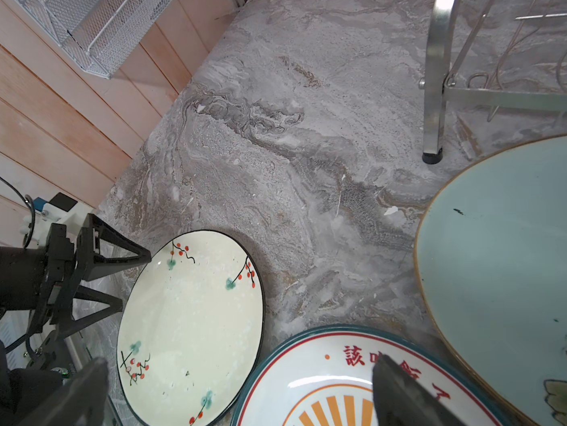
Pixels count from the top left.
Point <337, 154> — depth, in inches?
13.4 inches.

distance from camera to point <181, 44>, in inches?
24.1 inches.

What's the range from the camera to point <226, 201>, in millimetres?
373 millimetres.

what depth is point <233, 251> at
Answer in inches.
12.5 inches.

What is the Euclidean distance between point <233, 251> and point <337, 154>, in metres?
0.166 metres.

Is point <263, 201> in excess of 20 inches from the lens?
Nope.

